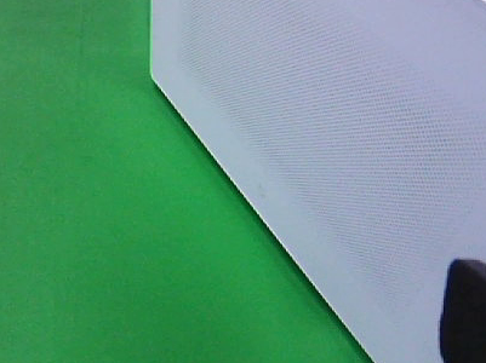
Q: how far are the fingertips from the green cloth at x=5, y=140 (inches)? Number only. 16.4
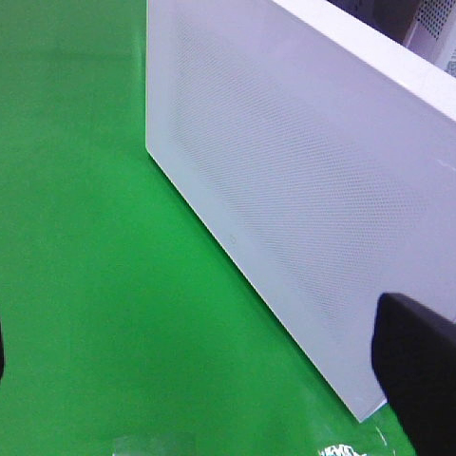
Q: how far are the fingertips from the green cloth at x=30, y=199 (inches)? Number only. 16.5
